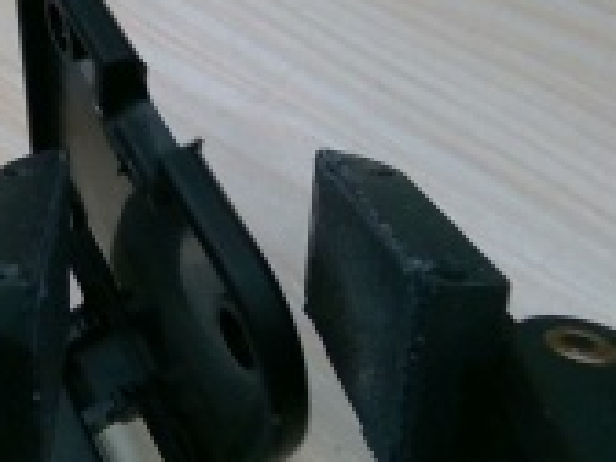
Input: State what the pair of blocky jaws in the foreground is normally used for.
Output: They are normally used for gripping and holding objects.
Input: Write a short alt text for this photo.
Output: Black parts on a wood-grain surface
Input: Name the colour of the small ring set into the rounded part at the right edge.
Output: The ring is a brassy gold colour.
Input: Depth to the spot at 192,174, please. Answer in a sentence.
Output: In camera coordinates, the spot at 192,174 has a depth of 3.6 inches.
